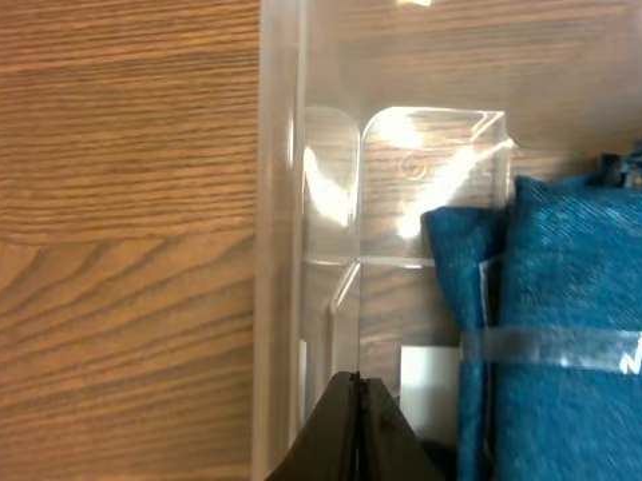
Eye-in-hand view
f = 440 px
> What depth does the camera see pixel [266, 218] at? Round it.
Somewhere near 22 centimetres.
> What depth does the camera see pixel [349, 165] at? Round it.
Somewhere near 21 centimetres.
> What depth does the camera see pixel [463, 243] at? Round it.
Somewhere near 15 centimetres.
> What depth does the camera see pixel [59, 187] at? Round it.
Somewhere near 23 centimetres.
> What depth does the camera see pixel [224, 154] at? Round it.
Somewhere near 22 centimetres.
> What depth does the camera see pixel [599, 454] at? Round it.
Somewhere near 12 centimetres.
